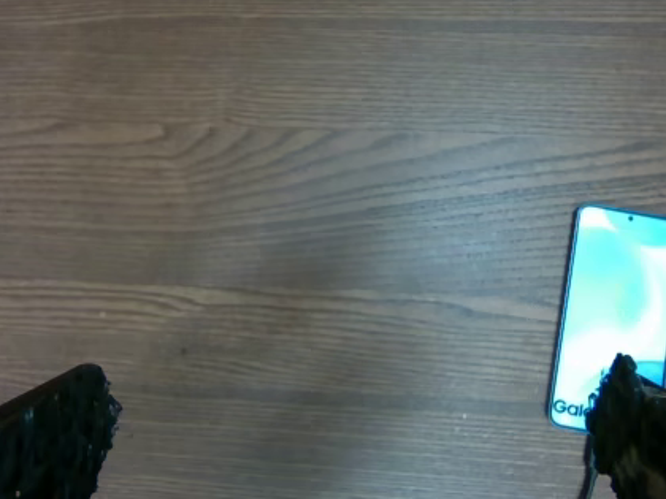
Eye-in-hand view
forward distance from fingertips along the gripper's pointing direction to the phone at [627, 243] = 10 inches.
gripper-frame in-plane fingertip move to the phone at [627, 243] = Right by 7 inches and down by 4 inches.
